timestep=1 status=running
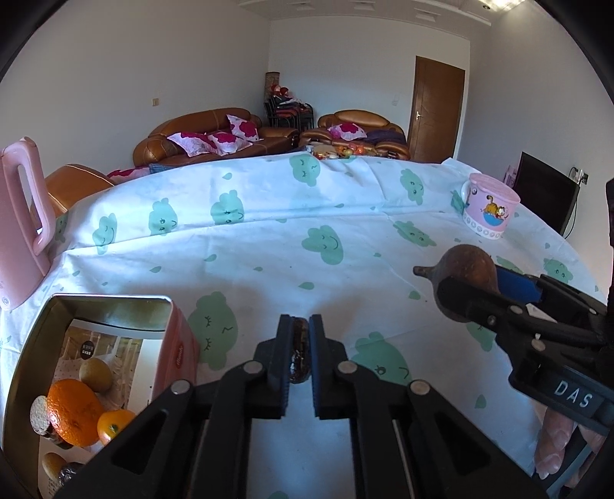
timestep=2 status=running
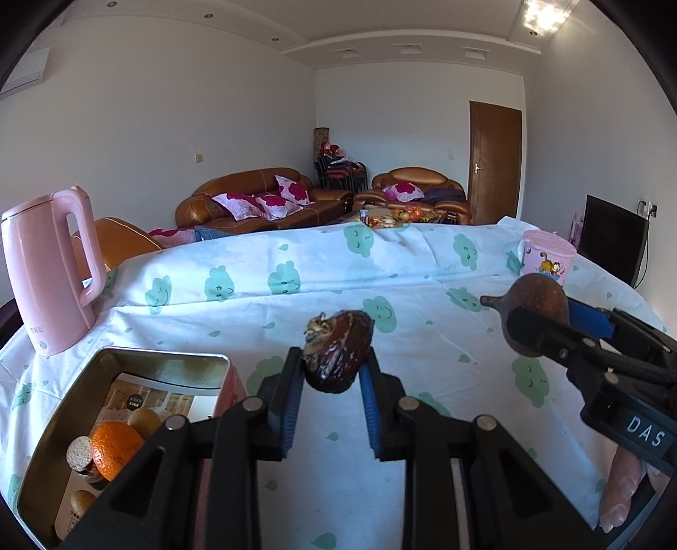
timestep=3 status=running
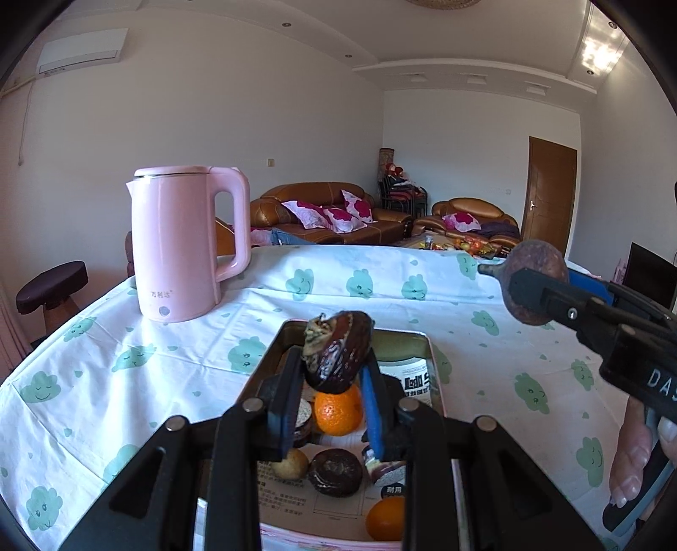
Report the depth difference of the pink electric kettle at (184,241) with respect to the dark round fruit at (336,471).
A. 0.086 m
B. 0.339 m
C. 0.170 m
C. 0.170 m

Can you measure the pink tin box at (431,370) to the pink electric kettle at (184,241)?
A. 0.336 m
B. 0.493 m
A. 0.336 m

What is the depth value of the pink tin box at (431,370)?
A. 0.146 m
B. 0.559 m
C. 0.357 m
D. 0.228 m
D. 0.228 m

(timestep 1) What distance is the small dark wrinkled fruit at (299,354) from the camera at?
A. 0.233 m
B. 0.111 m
B. 0.111 m

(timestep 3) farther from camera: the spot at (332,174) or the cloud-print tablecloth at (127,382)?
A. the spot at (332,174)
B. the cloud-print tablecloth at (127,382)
A. the spot at (332,174)

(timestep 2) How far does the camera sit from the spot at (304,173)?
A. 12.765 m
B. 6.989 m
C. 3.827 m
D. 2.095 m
C. 3.827 m

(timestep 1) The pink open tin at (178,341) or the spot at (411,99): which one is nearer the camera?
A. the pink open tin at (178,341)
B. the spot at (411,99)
A. the pink open tin at (178,341)

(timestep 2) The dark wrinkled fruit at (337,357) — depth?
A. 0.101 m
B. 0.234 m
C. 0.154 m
A. 0.101 m

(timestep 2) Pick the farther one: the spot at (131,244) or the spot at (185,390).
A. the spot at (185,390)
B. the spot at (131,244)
B. the spot at (131,244)

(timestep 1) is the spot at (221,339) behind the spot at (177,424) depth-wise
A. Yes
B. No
A. Yes

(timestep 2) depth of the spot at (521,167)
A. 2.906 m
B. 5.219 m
A. 2.906 m

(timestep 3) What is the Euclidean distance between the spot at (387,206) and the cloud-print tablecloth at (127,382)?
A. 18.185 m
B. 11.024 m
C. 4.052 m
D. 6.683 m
C. 4.052 m

